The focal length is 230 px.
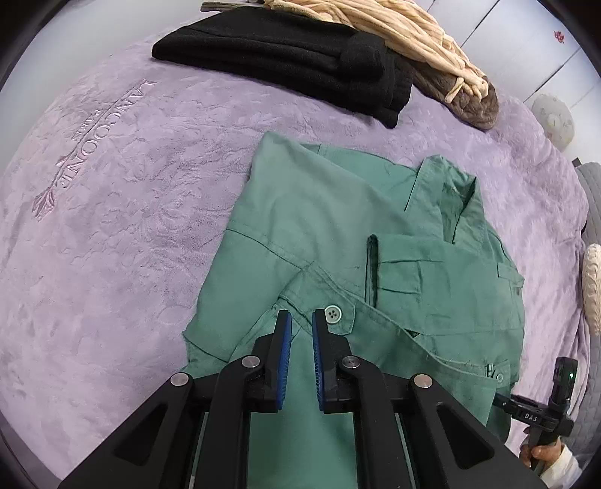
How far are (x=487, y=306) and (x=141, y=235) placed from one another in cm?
43.1

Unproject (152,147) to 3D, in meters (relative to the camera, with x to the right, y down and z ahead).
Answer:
(-0.166, -0.121, 0.199)

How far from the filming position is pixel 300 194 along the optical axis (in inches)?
7.88

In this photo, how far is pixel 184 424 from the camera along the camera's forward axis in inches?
1.90

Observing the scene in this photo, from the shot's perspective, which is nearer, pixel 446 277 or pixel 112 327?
pixel 112 327

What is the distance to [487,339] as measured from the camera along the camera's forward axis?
231 millimetres

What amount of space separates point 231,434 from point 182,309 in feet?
0.491

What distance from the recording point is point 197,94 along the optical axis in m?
0.225

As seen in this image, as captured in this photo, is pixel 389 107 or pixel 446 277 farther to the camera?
pixel 389 107

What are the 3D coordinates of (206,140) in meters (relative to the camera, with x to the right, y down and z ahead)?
(-0.103, -0.124, 0.214)

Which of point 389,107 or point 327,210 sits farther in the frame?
point 389,107

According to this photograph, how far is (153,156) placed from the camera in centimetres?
19.7

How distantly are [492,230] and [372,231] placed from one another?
0.899 feet

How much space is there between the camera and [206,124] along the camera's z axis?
0.719 feet

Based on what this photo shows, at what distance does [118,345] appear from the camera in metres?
0.144

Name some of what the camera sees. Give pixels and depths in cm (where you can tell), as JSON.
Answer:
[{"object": "purple blanket", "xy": [113, 188], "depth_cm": 17.8}, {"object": "folded black garment", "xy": [293, 64], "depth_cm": 23.1}, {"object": "grey cushion", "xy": [592, 196]}, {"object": "green button shirt", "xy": [338, 233], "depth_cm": 20.1}]

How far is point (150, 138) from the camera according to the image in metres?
0.201

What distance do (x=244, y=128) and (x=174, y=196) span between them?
10.8cm
